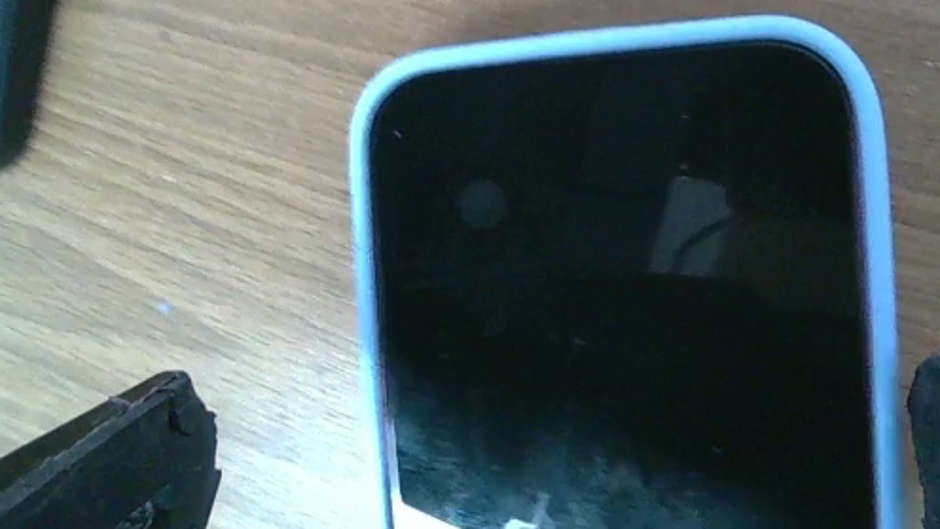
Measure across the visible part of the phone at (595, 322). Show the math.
Physical size ≈ 7.6 cm
Opposite edges: (362, 333), (894, 308)
Size in pixels = sqrt((894 - 362)^2 + (333 - 308)^2) = 533 px
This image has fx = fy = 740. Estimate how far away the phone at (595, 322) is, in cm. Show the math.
Depth = focal length * physical size / size in pixels = 740 * 7.6 / 533 = 10.6 cm
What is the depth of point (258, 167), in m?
0.133
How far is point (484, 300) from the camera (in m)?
0.109
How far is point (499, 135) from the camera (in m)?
0.107
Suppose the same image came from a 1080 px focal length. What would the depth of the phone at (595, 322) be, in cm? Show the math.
Depth = focal length * physical size / size in pixels = 1080 * 7.6 / 533 = 15.4 cm
